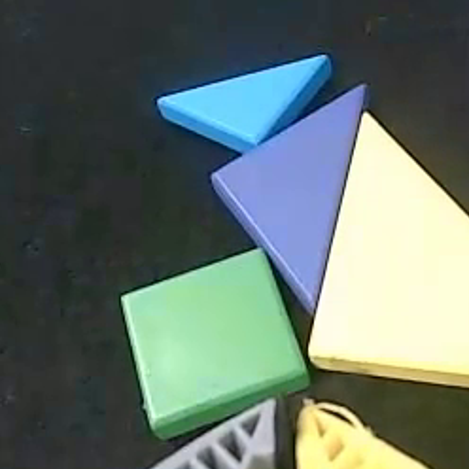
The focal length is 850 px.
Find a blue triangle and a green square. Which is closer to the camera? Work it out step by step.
Blue triangle: at (250, 103), depth ~ 21.4 cm
Green square: at (212, 339), depth ~ 18.2 cm
Compare the depths: 18.2 < 21.4
Closer: green square
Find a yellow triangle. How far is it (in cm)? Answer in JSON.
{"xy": [434, 288], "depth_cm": 18.0}
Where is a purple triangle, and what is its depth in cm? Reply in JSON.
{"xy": [295, 180], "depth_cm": 20.0}
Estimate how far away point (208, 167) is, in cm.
21.6
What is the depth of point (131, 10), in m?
0.250
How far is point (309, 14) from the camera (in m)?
0.237
